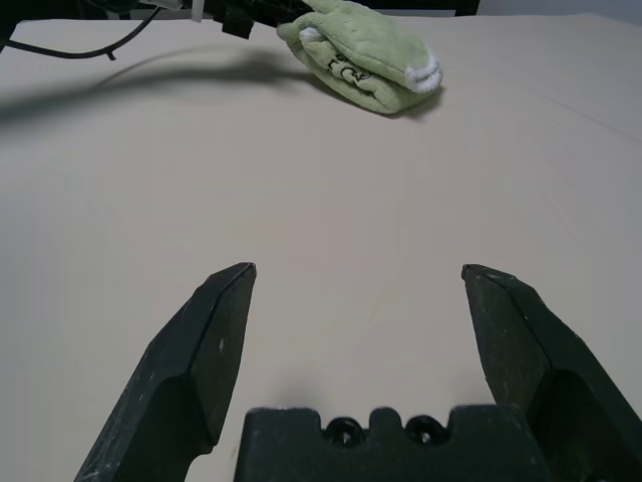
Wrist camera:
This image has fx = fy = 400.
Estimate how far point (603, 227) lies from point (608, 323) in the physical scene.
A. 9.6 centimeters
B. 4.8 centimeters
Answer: A
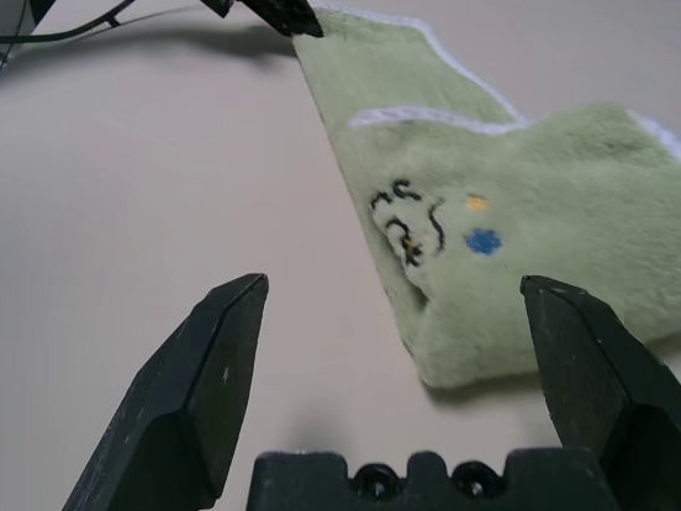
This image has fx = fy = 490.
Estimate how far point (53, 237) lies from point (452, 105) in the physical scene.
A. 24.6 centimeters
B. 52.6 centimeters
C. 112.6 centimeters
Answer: A
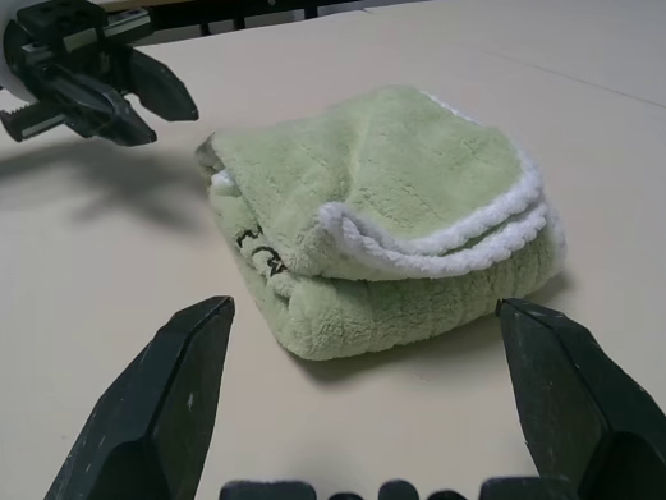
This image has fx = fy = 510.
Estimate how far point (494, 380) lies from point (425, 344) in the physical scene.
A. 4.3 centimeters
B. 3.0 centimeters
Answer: B
